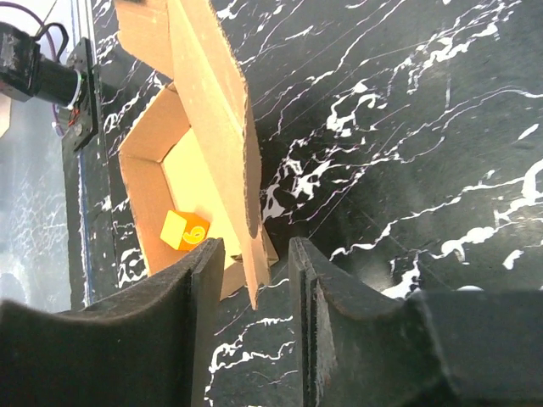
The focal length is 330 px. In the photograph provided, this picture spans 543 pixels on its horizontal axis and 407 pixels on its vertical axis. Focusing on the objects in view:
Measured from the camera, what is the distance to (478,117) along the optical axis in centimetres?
19.4

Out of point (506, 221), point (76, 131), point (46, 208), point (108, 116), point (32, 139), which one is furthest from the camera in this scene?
point (32, 139)

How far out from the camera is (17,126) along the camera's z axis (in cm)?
74.1

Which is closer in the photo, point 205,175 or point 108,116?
point 205,175

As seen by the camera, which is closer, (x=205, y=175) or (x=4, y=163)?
(x=205, y=175)

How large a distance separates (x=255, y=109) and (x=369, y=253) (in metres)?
0.16

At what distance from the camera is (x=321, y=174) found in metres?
0.25

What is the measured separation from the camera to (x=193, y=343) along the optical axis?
0.320ft

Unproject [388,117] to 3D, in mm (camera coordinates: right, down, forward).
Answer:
(79, -61, 227)

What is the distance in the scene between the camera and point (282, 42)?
0.963 ft

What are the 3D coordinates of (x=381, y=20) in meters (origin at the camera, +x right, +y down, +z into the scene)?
(0.079, -0.134, 0.239)

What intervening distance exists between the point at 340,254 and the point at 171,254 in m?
0.16

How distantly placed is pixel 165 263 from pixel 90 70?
40.4cm

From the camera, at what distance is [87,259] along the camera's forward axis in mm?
458

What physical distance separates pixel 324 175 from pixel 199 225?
0.13 meters

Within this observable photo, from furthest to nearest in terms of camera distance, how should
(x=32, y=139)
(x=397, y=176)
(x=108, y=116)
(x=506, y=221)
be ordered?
(x=32, y=139)
(x=108, y=116)
(x=397, y=176)
(x=506, y=221)

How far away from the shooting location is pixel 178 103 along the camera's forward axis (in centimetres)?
31.8

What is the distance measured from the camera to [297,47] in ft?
0.93

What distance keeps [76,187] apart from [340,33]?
0.44 metres

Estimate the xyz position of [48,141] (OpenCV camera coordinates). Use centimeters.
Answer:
(-41.1, -12.1, 60.8)

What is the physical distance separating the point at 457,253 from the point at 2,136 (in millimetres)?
1000

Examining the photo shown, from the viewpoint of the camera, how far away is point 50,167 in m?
0.58

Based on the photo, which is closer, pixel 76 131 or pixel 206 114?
pixel 206 114
